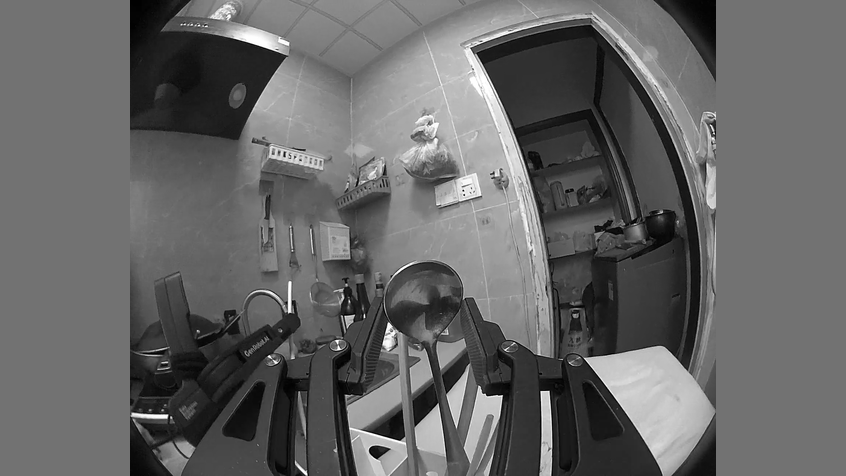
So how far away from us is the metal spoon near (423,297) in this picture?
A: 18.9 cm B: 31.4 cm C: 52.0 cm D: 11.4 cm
D: 11.4 cm
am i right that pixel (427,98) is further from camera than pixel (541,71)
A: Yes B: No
B: No
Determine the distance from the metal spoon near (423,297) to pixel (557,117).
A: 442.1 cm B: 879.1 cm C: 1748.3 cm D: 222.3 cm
D: 222.3 cm
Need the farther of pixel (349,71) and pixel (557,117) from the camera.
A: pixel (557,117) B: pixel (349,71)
A: pixel (557,117)
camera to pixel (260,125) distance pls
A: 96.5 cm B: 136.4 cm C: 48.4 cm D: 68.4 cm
D: 68.4 cm
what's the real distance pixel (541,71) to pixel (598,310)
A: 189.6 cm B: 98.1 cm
A: 189.6 cm
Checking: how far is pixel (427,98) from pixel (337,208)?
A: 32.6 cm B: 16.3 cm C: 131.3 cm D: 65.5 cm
D: 65.5 cm
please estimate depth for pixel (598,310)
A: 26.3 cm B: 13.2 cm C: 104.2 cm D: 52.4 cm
C: 104.2 cm
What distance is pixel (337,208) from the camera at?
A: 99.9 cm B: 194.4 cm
A: 99.9 cm
